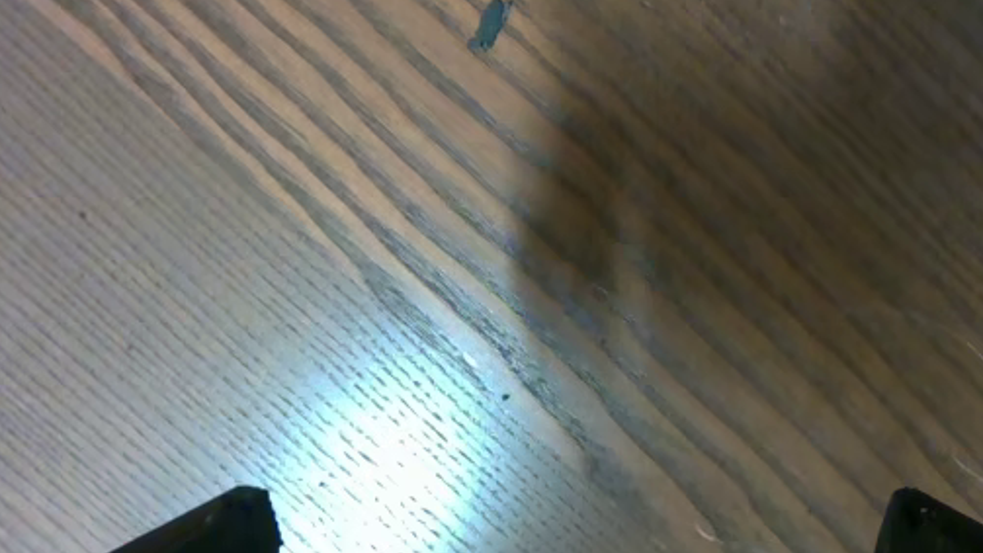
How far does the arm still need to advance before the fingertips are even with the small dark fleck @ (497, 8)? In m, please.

0.109

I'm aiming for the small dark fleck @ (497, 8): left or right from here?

left

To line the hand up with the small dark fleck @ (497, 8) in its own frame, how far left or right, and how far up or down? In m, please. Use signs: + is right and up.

(-0.017, 0.068)

